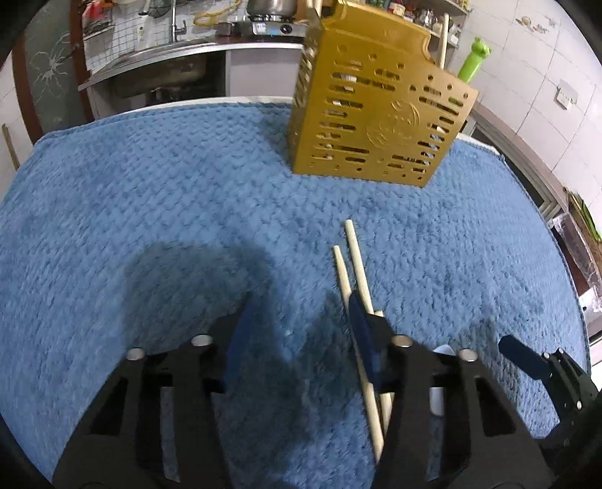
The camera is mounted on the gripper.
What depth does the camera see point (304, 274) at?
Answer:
Around 14.9 centimeters.
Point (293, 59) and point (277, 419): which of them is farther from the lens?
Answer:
Point (293, 59).
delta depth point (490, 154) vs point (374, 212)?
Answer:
Around 19.0 centimeters.
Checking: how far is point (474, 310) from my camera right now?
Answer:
Around 15.2 centimeters.
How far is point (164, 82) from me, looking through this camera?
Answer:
Around 66.8 centimeters.
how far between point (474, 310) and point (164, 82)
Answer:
Around 112.5 centimeters.
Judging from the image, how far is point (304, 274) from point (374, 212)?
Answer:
Around 8.8 centimeters.
